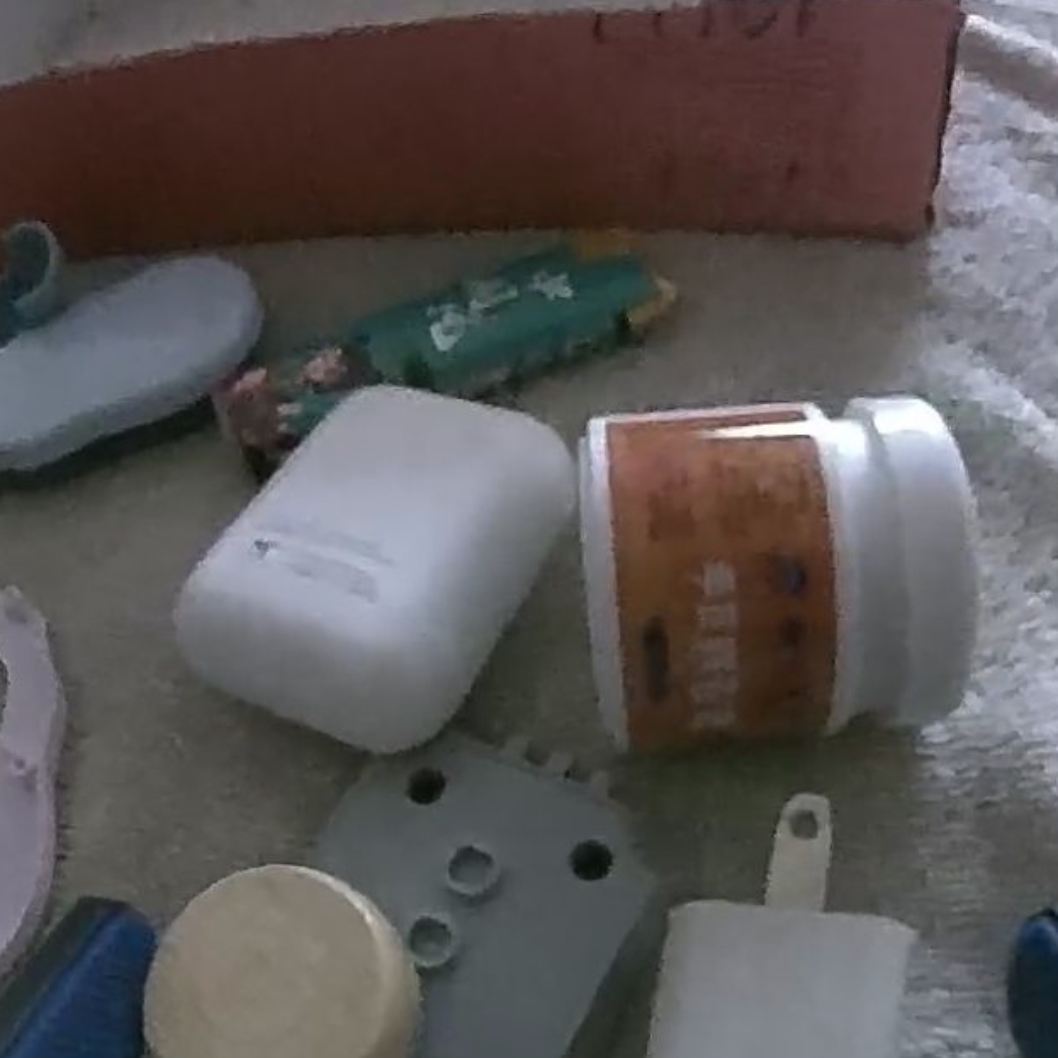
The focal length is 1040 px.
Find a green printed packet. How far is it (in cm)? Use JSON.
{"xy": [503, 328], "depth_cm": 16.8}
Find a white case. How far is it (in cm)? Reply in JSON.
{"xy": [367, 566], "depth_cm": 12.9}
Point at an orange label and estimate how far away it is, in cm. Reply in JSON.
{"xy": [775, 566], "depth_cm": 10.7}
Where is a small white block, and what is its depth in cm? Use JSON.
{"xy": [775, 1050], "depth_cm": 9.1}
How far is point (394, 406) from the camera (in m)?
0.150
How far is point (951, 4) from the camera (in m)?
0.146
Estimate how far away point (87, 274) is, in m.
0.209
